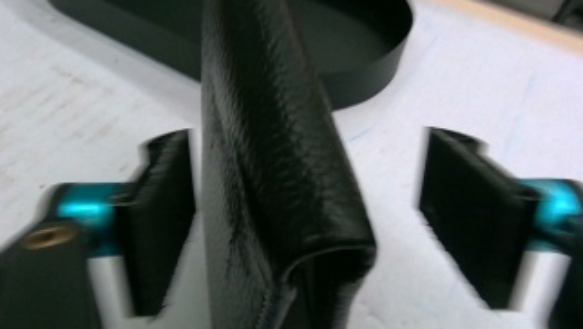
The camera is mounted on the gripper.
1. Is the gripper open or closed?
It is open.
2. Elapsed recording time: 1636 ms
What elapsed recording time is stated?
1636 ms
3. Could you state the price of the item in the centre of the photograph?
The photograph cannot show its price.
4. The black leather wallet at (274, 170) is how far from the camera? Round it.
7 centimetres.
5. At what distance from the camera does pixel (518, 118) appear? Round it.
25 centimetres.
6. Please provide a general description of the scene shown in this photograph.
A dark, textured item resembling leather stands upright in the centre of the view, between two blurred black gripper fingers with teal parts. Behind it, a black tray-like object with rounded ends rests on a whitish, marked surface.
